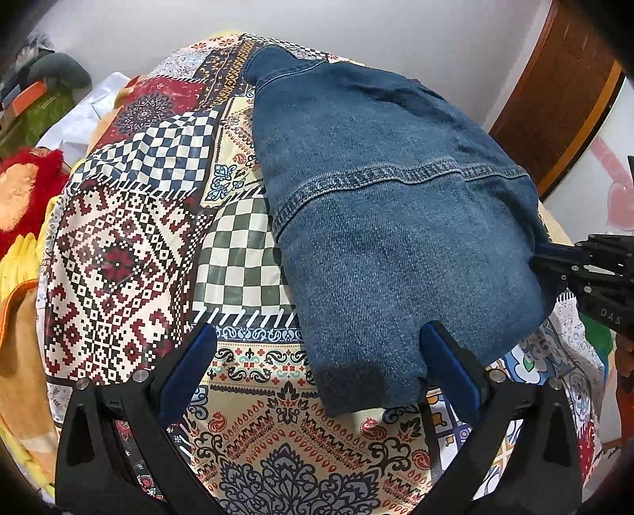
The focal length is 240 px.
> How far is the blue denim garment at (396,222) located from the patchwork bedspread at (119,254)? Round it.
About 25cm
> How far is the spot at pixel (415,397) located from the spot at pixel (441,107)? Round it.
About 24cm
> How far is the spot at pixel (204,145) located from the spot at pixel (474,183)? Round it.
About 28cm
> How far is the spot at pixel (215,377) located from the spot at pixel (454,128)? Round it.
About 28cm
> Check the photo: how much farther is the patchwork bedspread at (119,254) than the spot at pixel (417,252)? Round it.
About 7cm
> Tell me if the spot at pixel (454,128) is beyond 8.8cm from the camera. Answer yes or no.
Yes
